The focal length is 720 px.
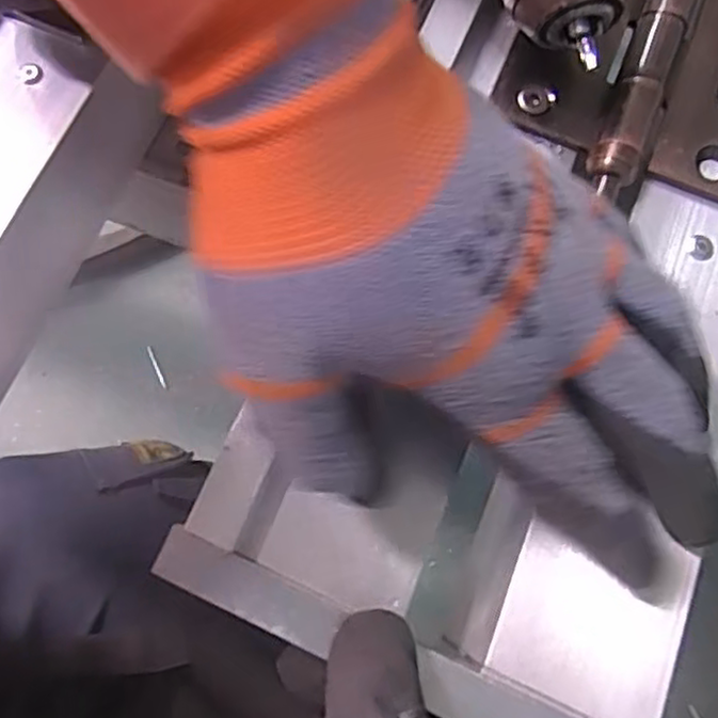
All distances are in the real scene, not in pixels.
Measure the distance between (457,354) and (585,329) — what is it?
0.128 ft

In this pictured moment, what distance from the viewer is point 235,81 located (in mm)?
139

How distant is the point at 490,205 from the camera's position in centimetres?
16.6

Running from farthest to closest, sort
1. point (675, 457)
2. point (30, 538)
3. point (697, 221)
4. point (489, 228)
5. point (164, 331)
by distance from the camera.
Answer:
point (164, 331)
point (30, 538)
point (697, 221)
point (675, 457)
point (489, 228)

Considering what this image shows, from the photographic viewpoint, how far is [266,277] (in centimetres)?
15.2

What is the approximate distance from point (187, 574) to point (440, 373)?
0.106m

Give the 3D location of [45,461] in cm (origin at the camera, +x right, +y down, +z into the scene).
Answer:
(-20.6, 6.6, 46.4)

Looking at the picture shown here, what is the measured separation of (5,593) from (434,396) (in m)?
0.333

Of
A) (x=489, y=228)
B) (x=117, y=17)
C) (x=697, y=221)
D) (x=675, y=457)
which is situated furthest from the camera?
(x=697, y=221)

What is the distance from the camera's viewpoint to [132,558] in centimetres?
43.1

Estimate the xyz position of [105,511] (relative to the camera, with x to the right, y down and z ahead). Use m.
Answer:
(-0.158, 0.093, 0.446)

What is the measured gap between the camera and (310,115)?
5.62 inches

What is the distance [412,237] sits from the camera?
0.154 metres

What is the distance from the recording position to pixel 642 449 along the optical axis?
0.195m

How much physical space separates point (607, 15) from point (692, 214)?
2.98 inches

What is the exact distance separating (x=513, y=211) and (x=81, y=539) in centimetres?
35.6

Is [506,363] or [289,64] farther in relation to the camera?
[506,363]

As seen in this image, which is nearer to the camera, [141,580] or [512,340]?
[512,340]

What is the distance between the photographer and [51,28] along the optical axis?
0.257m

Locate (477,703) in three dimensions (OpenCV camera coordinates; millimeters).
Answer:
(32, 94, 215)

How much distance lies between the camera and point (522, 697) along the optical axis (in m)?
0.217
